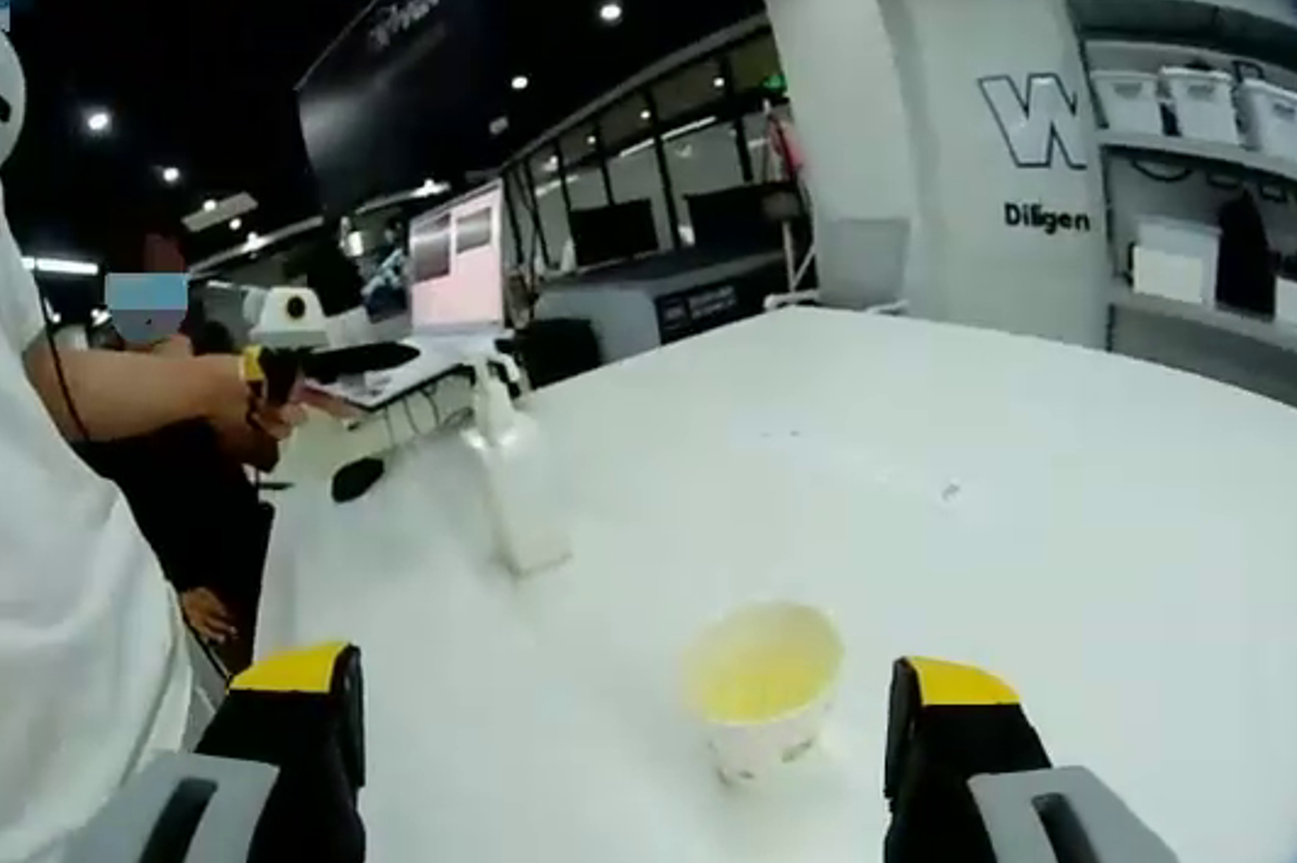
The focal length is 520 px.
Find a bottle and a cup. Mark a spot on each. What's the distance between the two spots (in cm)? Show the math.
Bottle: pixel (508, 440), depth ≈ 42.4 cm
Cup: pixel (761, 671), depth ≈ 21.6 cm
Offset in the image plane ≈ 18.5 cm
Depth offset = 42.4 − 21.6 = 20.8 cm
Straight-line distance = √(offset in the image plane² + depth offset²) = √(18.5² + 20.8²) = 27.8 cm
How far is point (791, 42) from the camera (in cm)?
200.4
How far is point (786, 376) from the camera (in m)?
0.868
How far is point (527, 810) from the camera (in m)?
0.220
